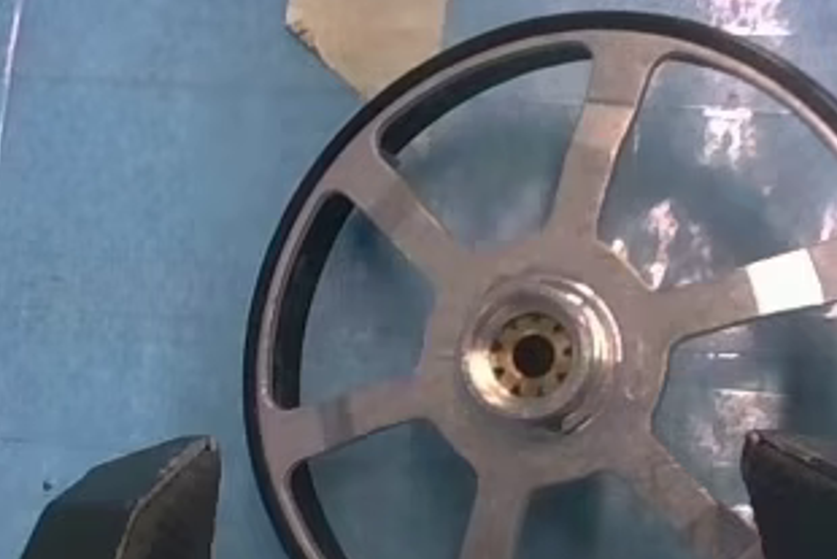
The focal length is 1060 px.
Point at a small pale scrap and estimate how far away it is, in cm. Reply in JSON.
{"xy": [363, 6], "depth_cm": 15.7}
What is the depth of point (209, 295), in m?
0.16
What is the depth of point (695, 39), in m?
0.12
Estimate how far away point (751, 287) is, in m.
0.11
